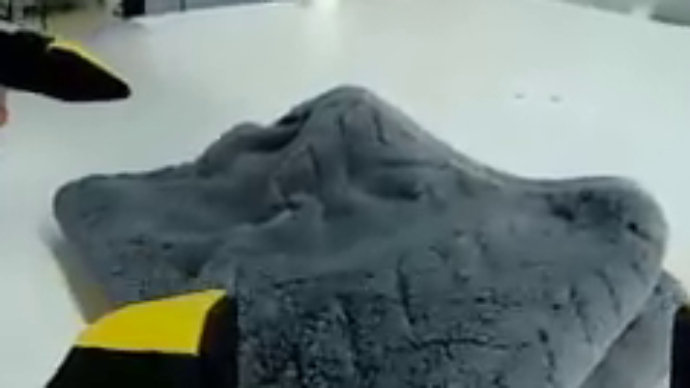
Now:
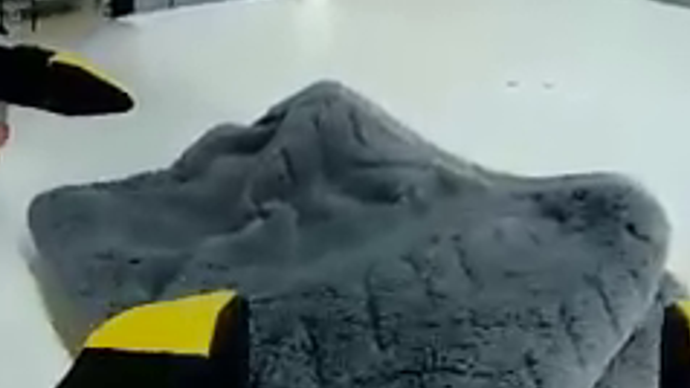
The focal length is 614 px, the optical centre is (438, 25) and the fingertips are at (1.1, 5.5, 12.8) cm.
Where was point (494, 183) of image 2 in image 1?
[507, 184]
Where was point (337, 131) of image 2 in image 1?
[361, 132]
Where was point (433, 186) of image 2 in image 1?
[450, 186]
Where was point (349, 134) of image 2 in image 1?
[372, 135]
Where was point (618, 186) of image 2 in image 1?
[621, 189]
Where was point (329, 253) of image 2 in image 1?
[357, 243]
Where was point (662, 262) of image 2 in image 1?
[660, 258]
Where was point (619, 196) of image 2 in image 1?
[621, 198]
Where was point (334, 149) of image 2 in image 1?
[358, 148]
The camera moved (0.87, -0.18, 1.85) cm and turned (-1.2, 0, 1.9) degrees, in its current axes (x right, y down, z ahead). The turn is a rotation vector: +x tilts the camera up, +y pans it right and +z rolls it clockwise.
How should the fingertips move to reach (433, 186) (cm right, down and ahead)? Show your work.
Same point in image 1: (450, 186)
Lens distortion: small
Corrected for the turn = (450, 186) rotated by (1.2, 0, -1.9) degrees = (455, 172)
Parallax in x = 455 - 433 = 22 px
Pixels from centre = 455 - 438 = 17 px
Depth = (focal length * move right - pixels from centre * move ahead) / parallax = (614 * 0.87 - 17 * 1.85) / 22 = (534.18 - 31.45) / 22 = 502.73 / 22 = 22.9 cm
Right of the camera = (x - centre x) * depth / focal length = (433 - 438) * 22.9 / 614 = -0.2 cm
Down from the camera = (y - centre y) * depth / focal length = (186 - 25) * 22.9 / 614 = 6.0 cm
From the fingertips = (right, down, depth) - fingertips = (-0.2, 6.0, 22.9) - (1.1, 5.5, 12.8) = (-1.3, 0.5, 10.1) cm
Between the fingers? no
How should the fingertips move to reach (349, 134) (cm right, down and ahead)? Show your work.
Same point in image 1: (372, 135)
Lens distortion: small
Corrected for the turn = (372, 135) rotated by (1.2, 0, -1.9) degrees = (376, 124)
Parallax in x = 376 - 349 = 27 px
Pixels from centre = 376 - 438 = -62 px
Depth = (focal length * move right - pixels from centre * move ahead) / parallax = (614 * 0.87 - (-62) * 1.85) / 27 = (534.18 - (-114.7)) / 27 = 648.88 / 27 = 24.0 cm
Right of the camera = (x - centre x) * depth / focal length = (349 - 438) * 24.0 / 614 = -3.5 cm
Down from the camera = (y - centre y) * depth / focal length = (134 - 25) * 24.0 / 614 = 4.3 cm
From the fingertips = (right, down, depth) - fingertips = (-3.5, 4.3, 24.0) - (1.1, 5.5, 12.8) = (-4.6, -1.2, 11.2) cm
Between the fingers? no
